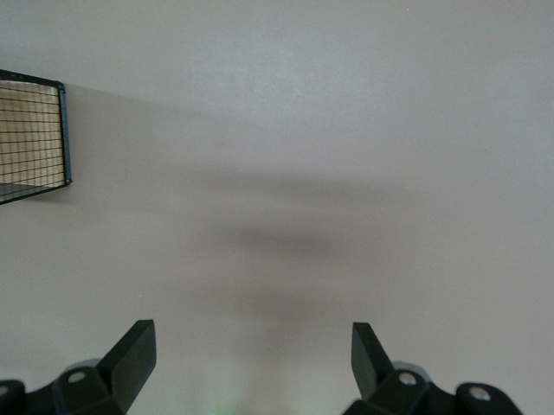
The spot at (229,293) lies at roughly 23 in from the camera.
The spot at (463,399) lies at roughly 4 in from the camera.
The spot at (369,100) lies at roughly 20 in from the camera.
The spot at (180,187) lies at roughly 21 in from the camera.
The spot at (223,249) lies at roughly 22 in from the camera.
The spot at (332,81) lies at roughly 19 in from the camera.
